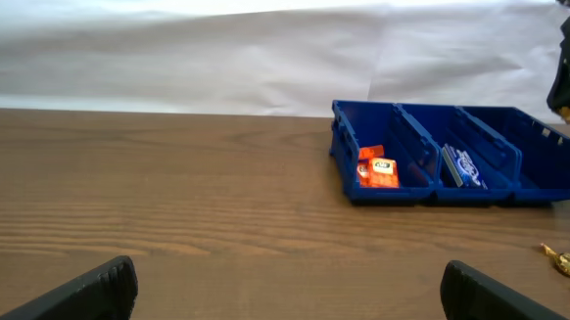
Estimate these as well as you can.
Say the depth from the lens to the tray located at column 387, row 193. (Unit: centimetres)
38.2 centimetres.
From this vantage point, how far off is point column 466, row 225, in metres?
0.379 metres.
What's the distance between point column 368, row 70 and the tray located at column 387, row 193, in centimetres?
28.7 centimetres.
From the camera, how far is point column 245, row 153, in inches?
19.7 inches.
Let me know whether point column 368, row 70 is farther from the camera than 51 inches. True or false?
False.
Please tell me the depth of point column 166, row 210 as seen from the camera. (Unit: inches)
14.6 inches.
